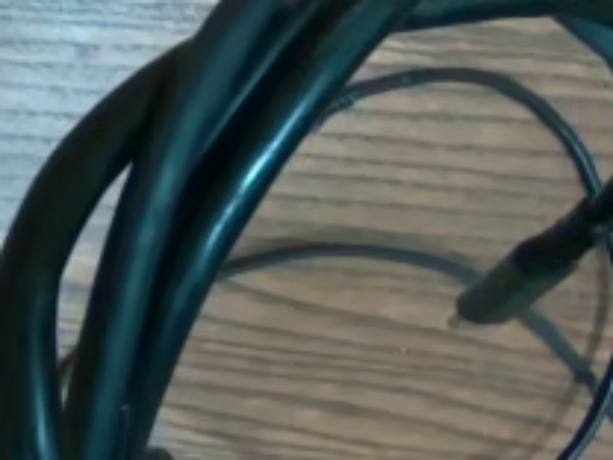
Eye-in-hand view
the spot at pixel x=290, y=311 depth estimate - 0.322m
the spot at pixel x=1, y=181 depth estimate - 0.274m
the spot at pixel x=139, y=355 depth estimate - 0.069m
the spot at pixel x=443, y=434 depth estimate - 0.354m
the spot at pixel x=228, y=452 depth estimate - 0.317m
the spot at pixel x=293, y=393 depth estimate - 0.325m
